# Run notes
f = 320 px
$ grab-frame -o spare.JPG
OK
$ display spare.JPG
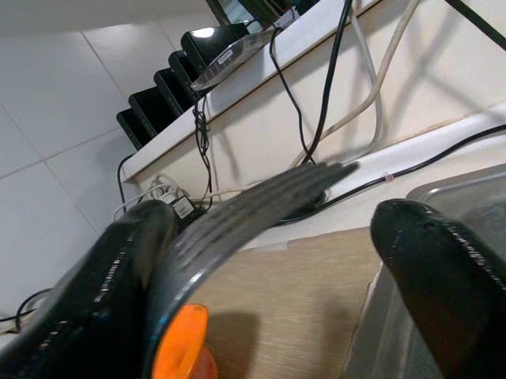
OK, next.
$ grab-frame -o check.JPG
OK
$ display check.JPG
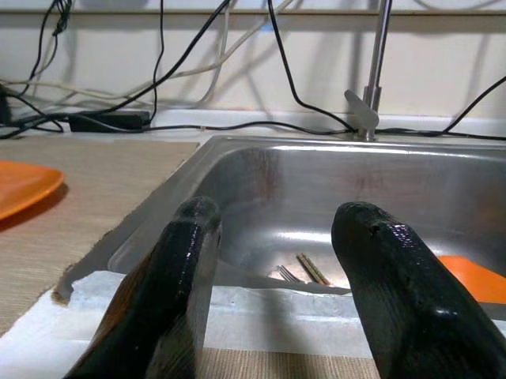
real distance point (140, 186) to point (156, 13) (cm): 38.0
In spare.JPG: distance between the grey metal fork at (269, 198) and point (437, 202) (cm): 30.9
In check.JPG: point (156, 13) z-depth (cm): 54.6
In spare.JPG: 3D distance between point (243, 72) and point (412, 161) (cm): 26.4
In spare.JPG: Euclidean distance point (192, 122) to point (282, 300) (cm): 36.9
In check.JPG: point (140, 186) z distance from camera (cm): 31.9
